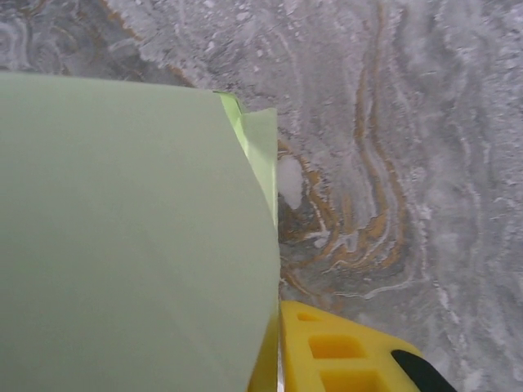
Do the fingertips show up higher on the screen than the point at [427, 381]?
yes
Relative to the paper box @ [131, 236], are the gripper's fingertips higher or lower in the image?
lower
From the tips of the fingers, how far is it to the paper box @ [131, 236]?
5.3cm
